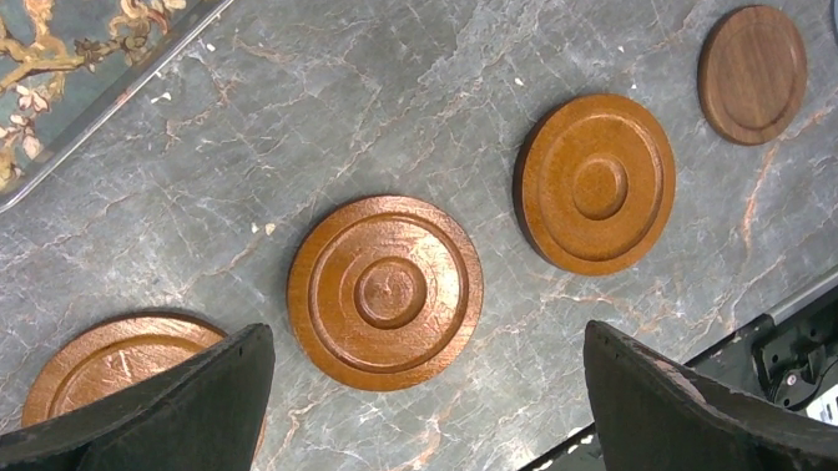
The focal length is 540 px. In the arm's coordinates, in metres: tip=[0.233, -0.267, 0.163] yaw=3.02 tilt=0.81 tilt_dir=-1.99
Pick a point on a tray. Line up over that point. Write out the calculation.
Tray: at (33, 41)
Going straight down, the gripper lands at: (346, 268)
Error right in the picture ≈ -0.134 m
Error up in the picture ≈ 0.106 m
Picture right, in the arm's axes = (cos(yaw), sin(yaw)) = (cos(3.02), sin(3.02)) = (-0.993, 0.121)
Picture up, in the arm's axes = (-sin(yaw), cos(yaw)) = (-0.121, -0.993)
Move = error right · picture right + error up · picture up = -0.134 · (-0.993, 0.121) + 0.106 · (-0.121, -0.993) = (0.120, -0.121) m
New position = tip + move = (0.233, -0.267) + (0.120, -0.121) = (0.353, -0.388) m
Distance to move = √(0.120² + (-0.121)²) = 0.170 m
Lined up before the move (within 0.02 m)? 0.170 ≥ 0.02, so no
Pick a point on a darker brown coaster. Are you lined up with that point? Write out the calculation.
Darker brown coaster: at (385, 278)
Going straight down, the gripper lands at: (346, 268)
Error right in the picture ≈ 0.022 m
Error up in the picture ≈ -0.006 m
Picture right, in the arm's axes = (cos(yaw), sin(yaw)) = (cos(3.02), sin(3.02)) = (-0.993, 0.121)
Picture up, in the arm's axes = (-sin(yaw), cos(yaw)) = (-0.121, -0.993)
Move = error right · picture right + error up · picture up = 0.022 · (-0.993, 0.121) + (-0.006) · (-0.121, -0.993) = (-0.021, 0.009) m
New position = tip + move = (0.233, -0.267) + (-0.021, 0.009) = (0.212, -0.258) m
Distance to move = √((-0.021)² + 0.009²) = 0.023 m
Lined up (within 0.02 m)? 0.023 ≥ 0.02, so no
